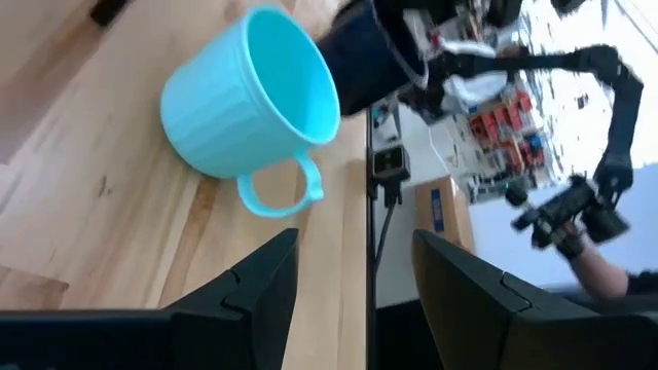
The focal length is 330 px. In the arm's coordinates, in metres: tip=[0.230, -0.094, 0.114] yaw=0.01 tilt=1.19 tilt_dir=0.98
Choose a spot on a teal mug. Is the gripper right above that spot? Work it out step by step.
Teal mug: at (250, 107)
Spot straight below the gripper: (143, 297)
Error right in the picture ≈ -0.010 m (as if seen from straight overhead; perspective puts the point's pixel right of the landing spot)
Error up in the picture ≈ 0.085 m
Picture right, in the arm's axes = (cos(yaw), sin(yaw)) = (cos(0.01), sin(0.01)) = (1.000, 0.010)
Picture up, in the arm's axes = (-sin(yaw), cos(yaw)) = (-0.010, 1.000)
Move = error right · picture right + error up · picture up = -0.010 · (1.000, 0.010) + 0.085 · (-0.010, 1.000) = (-0.011, 0.085) m
Goal = tip + move = (0.230, -0.094) + (-0.011, 0.085) = (0.219, -0.009) m
Length of the move = √((-0.011)² + 0.085²) = 0.086 m
Lined up (within 0.02 m)? 0.086 ≥ 0.02, so no
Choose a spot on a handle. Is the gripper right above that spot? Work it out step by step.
Handle: at (314, 194)
Spot straight below the gripper: (143, 297)
Error right in the picture ≈ 0.048 m
Error up in the picture ≈ 0.059 m
Picture right, in the arm's axes = (cos(yaw), sin(yaw)) = (cos(0.01), sin(0.01)) = (1.000, 0.010)
Picture up, in the arm's axes = (-sin(yaw), cos(yaw)) = (-0.010, 1.000)
Move = error right · picture right + error up · picture up = 0.048 · (1.000, 0.010) + 0.059 · (-0.010, 1.000) = (0.047, 0.059) m
Goal = tip + move = (0.230, -0.094) + (0.047, 0.059) = (0.277, -0.035) m
Length of the move = √(0.047² + 0.059²) = 0.075 m
Lined up (within 0.02 m)? 0.075 ≥ 0.02, so no
